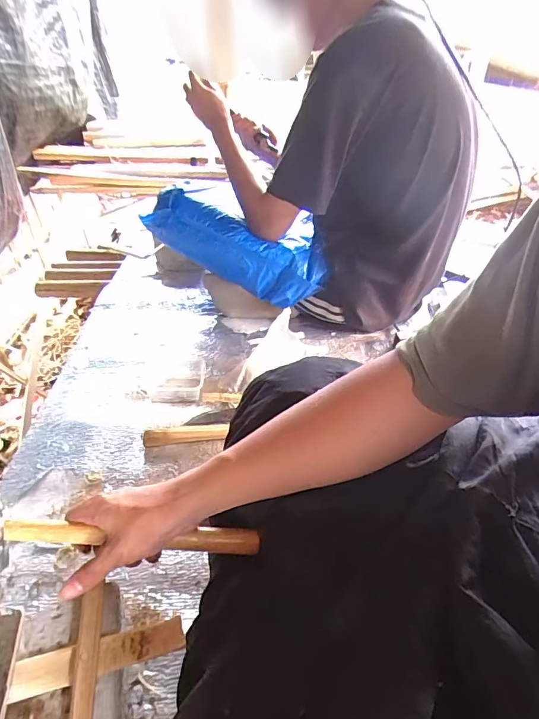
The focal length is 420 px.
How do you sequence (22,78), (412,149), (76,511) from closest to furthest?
(76,511) → (412,149) → (22,78)

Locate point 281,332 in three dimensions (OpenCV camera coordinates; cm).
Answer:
(2.3, -5.2, 80.7)

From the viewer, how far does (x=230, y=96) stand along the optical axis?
795mm

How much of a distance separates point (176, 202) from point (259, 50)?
282 millimetres

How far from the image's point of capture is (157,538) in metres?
0.36

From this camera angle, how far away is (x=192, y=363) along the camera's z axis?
0.77 meters

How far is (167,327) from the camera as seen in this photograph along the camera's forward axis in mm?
913

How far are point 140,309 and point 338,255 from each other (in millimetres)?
468

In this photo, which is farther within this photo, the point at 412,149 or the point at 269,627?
the point at 412,149

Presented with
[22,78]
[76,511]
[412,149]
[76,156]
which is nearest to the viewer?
[76,511]

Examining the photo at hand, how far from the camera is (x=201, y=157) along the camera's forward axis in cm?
159.2

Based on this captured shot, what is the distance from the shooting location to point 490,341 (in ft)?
0.98

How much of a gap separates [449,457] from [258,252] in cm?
56.5

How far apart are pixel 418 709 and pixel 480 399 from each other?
0.21 meters

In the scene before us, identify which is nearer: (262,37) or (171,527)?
(171,527)

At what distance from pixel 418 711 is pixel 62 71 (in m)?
1.96

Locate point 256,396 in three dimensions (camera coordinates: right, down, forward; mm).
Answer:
(-14, 39, 452)

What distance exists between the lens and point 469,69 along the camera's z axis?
63.1 cm

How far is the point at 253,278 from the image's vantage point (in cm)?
84.4

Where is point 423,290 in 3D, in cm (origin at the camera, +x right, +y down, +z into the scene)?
(32.2, -14.4, 87.3)

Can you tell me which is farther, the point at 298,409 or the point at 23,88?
the point at 23,88

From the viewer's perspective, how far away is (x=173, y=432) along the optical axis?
0.65 meters

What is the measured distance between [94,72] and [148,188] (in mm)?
535
